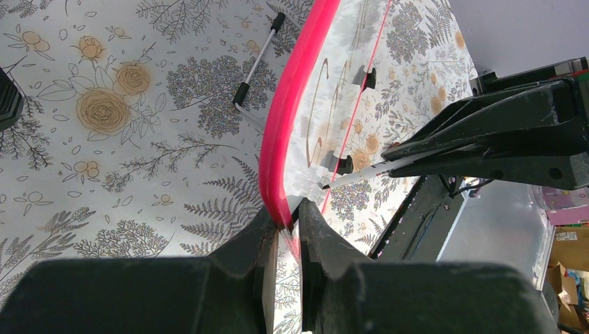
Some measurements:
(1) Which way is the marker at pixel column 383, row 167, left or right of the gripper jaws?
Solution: It's right for the marker at pixel column 383, row 167.
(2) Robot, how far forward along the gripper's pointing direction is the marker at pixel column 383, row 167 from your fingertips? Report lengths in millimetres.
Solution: Approx. 76 millimetres.
